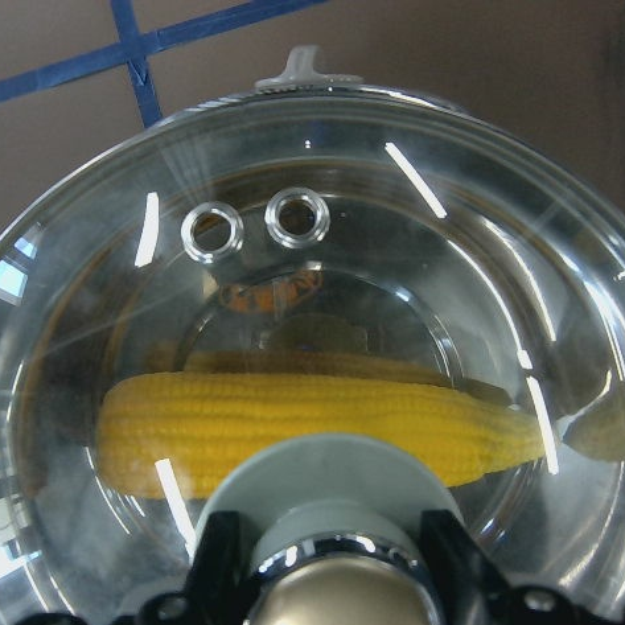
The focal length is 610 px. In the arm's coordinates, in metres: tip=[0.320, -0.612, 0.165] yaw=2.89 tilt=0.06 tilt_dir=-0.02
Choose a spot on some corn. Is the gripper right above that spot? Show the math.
Corn: pixel (204, 422)
Where the gripper would land: (325, 395)
Gap right in the image ≈ -0.046 m
Gap up in the image ≈ 0.013 m (as if seen from straight overhead; perspective puts the point's pixel below the landing spot)
Image right, in the arm's axes = (cos(yaw), sin(yaw)) = (cos(2.89), sin(2.89)) = (-0.969, 0.249)
Image up, in the arm's axes = (-sin(yaw), cos(yaw)) = (-0.249, -0.969)
Move = gap right × image right + gap up × image up = -0.046 × (-0.969, 0.249) + 0.013 × (-0.249, -0.969) = (0.041, -0.024) m
Target = tip + move = (0.320, -0.612) + (0.041, -0.024) = (0.361, -0.636) m
Distance to move = √(0.041² + (-0.024)²) = 0.048 m
Lined up (within 0.02 m)? 0.048 ≥ 0.02, so no
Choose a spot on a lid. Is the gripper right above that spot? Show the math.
Lid: pixel (321, 258)
Where the gripper would land: (325, 395)
Gap right in the image ≈ -0.001 m
Gap up in the image ≈ 0.073 m
Image right, in the arm's axes = (cos(yaw), sin(yaw)) = (cos(2.89), sin(2.89)) = (-0.969, 0.249)
Image up, in the arm's axes = (-sin(yaw), cos(yaw)) = (-0.249, -0.969)
Move = gap right × image right + gap up × image up = -0.001 × (-0.969, 0.249) + 0.073 × (-0.249, -0.969) = (-0.017, -0.071) m
Target = tip + move = (0.320, -0.612) + (-0.017, -0.071) = (0.303, -0.683) m
Distance to move = √((-0.017)² + (-0.071)²) = 0.073 m
Lined up (within 0.02 m)? 0.073 ≥ 0.02, so no
